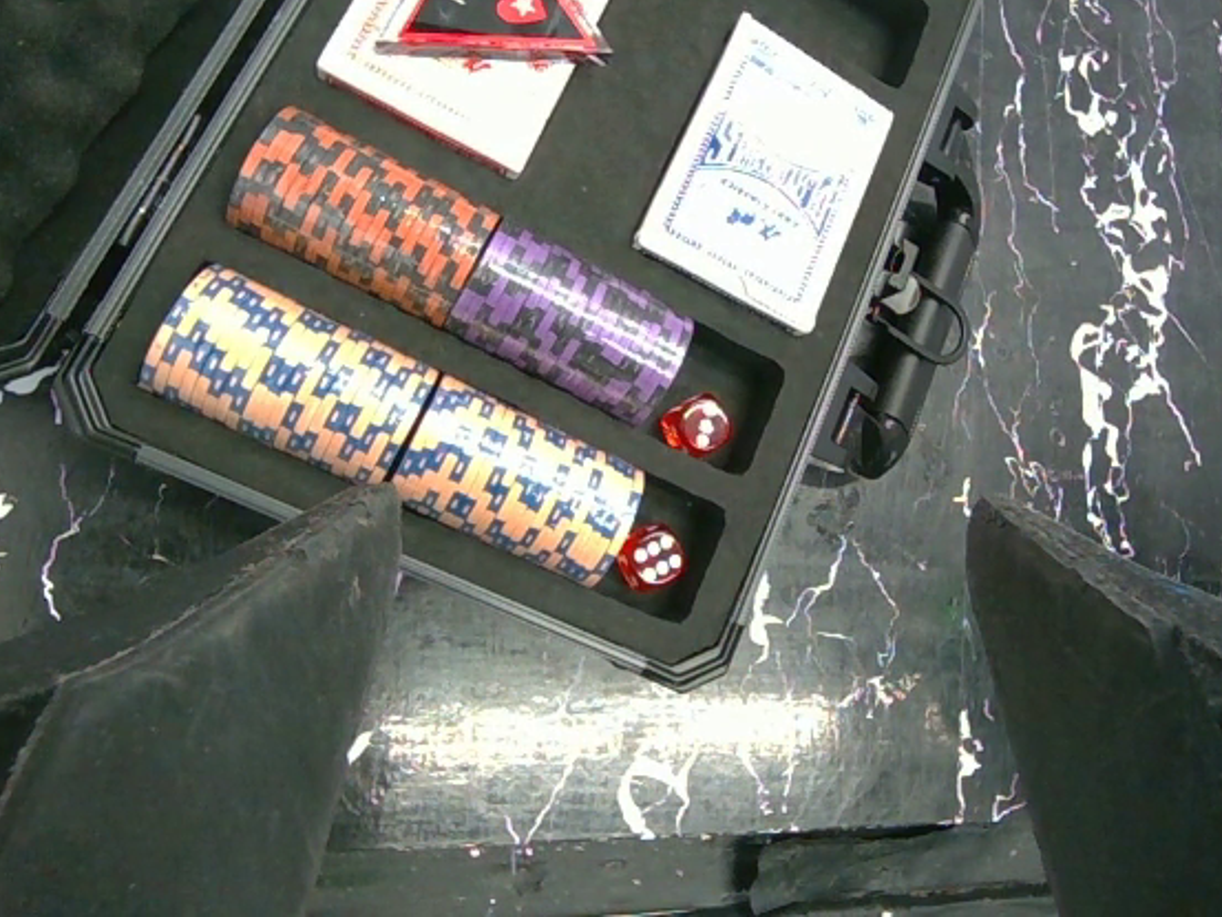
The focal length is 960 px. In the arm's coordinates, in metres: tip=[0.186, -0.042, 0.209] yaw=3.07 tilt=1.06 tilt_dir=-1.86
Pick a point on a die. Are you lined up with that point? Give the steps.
Die: pixel (650, 553)
Where the gripper would land if lowered straight down: (517, 519)
Error right in the picture ≈ 0.047 m
Error up in the picture ≈ -0.010 m
Picture right, in the arm's axes = (cos(yaw), sin(yaw)) = (cos(3.07), sin(3.07)) = (-0.997, 0.072)
Picture up, in the arm's axes = (-sin(yaw), cos(yaw)) = (-0.072, -0.997)
Move = error right × picture right + error up × picture up = 0.047 × (-0.997, 0.072) + (-0.010) × (-0.072, -0.997) = (-0.046, 0.013) m
New position = tip + move = (0.186, -0.042) + (-0.046, 0.013) = (0.140, -0.029) m
Length of the move = √((-0.046)² + 0.013²) = 0.048 m
Lined up (within 0.02 m)? 0.048 ≥ 0.02, so no
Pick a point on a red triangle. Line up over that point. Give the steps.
Red triangle: pixel (493, 9)
Where the gripper would land if lowered straight down: (517, 519)
Error right in the picture ≈ -0.012 m
Error up in the picture ≈ 0.153 m
Picture right, in the arm's axes = (cos(yaw), sin(yaw)) = (cos(3.07), sin(3.07)) = (-0.997, 0.072)
Picture up, in the arm's axes = (-sin(yaw), cos(yaw)) = (-0.072, -0.997)
Move = error right × picture right + error up × picture up = -0.012 × (-0.997, 0.072) + 0.153 × (-0.072, -0.997) = (0.001, -0.153) m
New position = tip + move = (0.186, -0.042) + (0.001, -0.153) = (0.187, -0.195) m
Length of the move = √(0.001² + (-0.153)²) = 0.153 m
Lined up before moving (within 0.02 m)? 0.153 ≥ 0.02, so no
